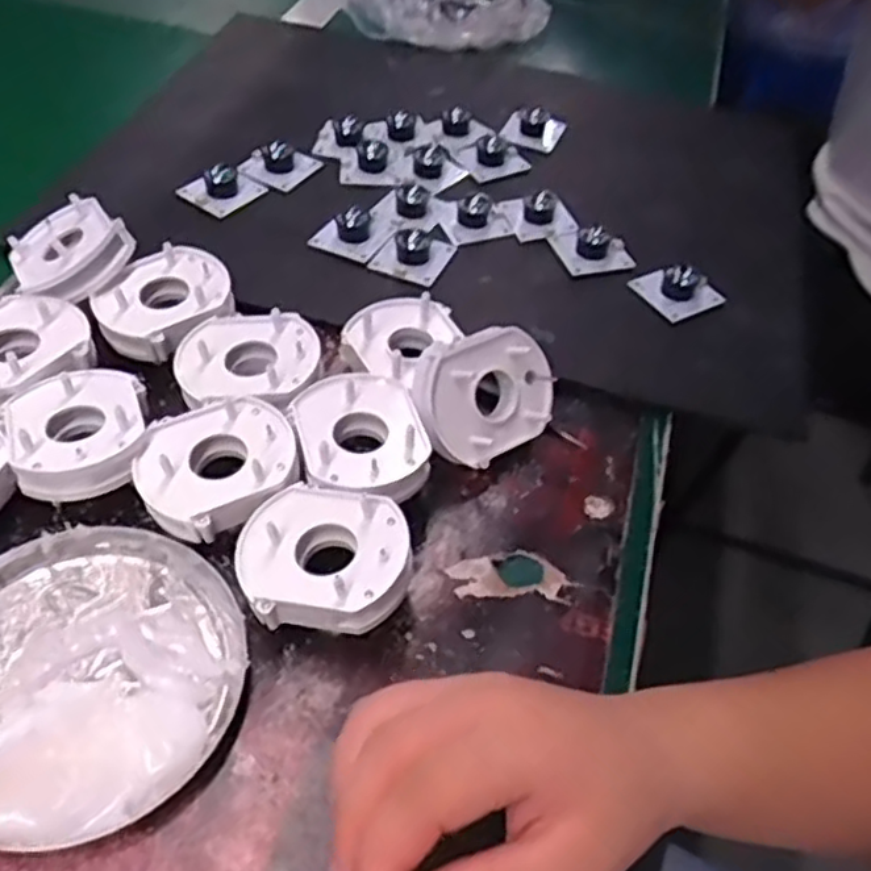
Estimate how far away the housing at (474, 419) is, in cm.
40.6
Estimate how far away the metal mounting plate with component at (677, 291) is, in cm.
50.3
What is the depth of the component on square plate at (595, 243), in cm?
53.4
